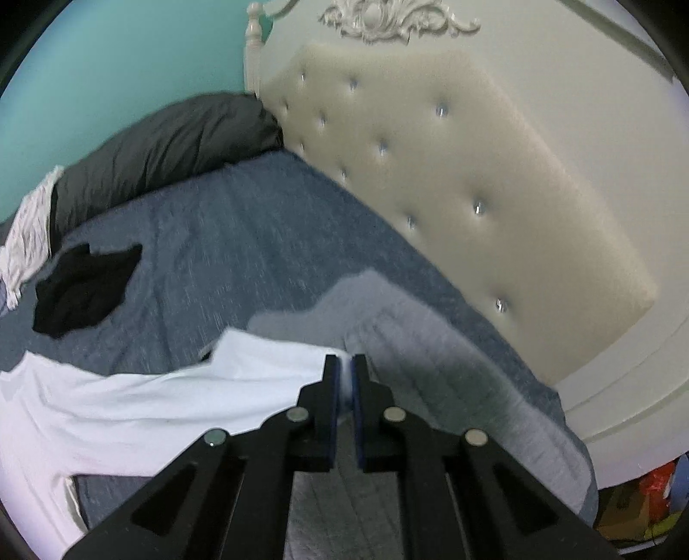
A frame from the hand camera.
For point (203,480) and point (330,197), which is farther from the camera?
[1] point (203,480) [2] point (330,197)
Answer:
2
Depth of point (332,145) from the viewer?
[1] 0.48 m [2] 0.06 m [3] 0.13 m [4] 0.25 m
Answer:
1
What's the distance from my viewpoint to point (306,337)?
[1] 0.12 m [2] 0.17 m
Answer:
2
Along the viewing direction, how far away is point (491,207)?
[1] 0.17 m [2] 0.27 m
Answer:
2
